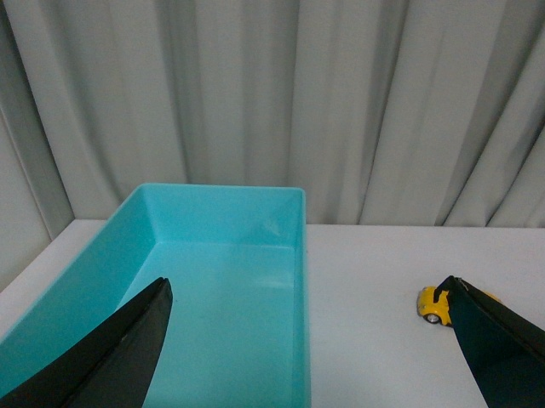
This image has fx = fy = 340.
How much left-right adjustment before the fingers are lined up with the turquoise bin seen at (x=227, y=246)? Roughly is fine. Left 0.08 m.
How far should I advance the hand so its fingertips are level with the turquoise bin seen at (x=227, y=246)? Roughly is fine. 0.35 m.
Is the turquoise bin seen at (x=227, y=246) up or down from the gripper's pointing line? Down.
